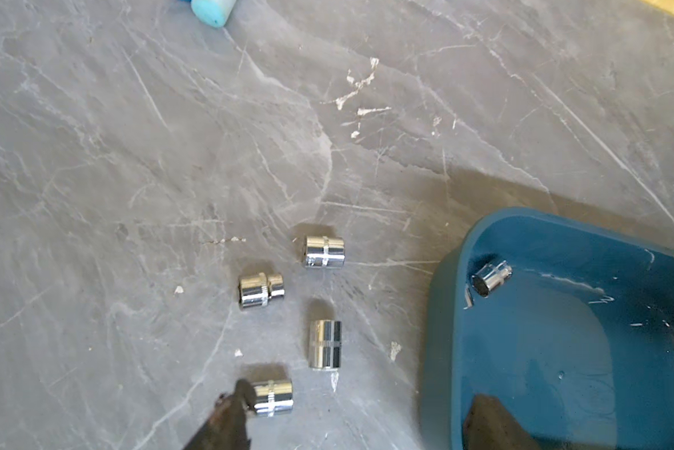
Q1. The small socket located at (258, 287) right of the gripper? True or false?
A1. False

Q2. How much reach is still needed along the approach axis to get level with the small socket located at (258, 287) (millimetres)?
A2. Approx. 115 millimetres.

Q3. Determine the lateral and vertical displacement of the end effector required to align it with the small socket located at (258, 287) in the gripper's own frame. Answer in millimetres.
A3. 56 millimetres to the left; 55 millimetres down.

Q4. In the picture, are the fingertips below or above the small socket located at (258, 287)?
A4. Below.

